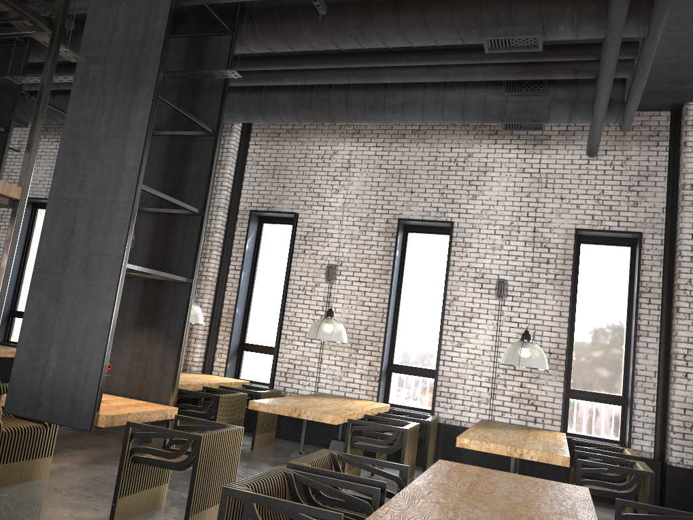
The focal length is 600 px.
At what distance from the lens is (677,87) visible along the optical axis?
7.17m

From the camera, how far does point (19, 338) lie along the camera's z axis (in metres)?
4.69

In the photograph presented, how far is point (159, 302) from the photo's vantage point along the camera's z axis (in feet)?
18.1

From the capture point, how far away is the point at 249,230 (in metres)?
9.49

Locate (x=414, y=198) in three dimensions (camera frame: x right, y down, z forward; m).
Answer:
(0.99, -0.90, 8.75)

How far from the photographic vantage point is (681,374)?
23.1 ft

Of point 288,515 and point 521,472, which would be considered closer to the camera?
point 288,515

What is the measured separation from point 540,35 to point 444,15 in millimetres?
833

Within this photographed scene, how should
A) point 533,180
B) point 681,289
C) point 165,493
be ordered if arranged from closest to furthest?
point 165,493 < point 681,289 < point 533,180

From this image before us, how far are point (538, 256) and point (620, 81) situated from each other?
250 centimetres

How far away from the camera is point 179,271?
5500 mm

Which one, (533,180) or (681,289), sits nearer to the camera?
(681,289)

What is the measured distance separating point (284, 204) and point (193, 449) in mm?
5514

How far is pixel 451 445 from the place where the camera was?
26.2ft

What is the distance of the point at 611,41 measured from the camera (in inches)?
198

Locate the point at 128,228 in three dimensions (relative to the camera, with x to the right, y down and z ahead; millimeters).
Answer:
(-1644, -237, 4550)

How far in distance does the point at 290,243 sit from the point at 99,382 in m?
5.01

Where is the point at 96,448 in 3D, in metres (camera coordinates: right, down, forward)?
(-2.74, 2.07, 6.67)

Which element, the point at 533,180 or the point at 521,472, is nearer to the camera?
the point at 521,472

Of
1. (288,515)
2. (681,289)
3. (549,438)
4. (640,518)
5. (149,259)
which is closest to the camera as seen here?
(288,515)

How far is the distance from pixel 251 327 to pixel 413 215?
10.2ft

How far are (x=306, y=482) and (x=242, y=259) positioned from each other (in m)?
6.21

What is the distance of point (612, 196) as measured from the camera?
7887 millimetres
